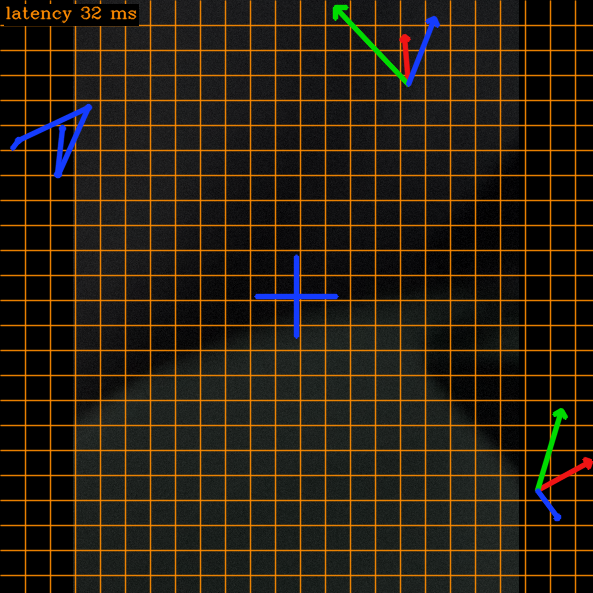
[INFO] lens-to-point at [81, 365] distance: 146 millimetres
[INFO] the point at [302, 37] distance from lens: 148 millimetres
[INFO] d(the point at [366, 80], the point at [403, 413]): 59 millimetres
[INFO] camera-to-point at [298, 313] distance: 148 millimetres
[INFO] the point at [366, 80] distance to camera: 149 millimetres
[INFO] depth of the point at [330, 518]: 148 millimetres
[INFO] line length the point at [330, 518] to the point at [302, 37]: 85 millimetres
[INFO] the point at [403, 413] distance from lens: 146 millimetres
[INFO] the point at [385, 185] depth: 150 millimetres
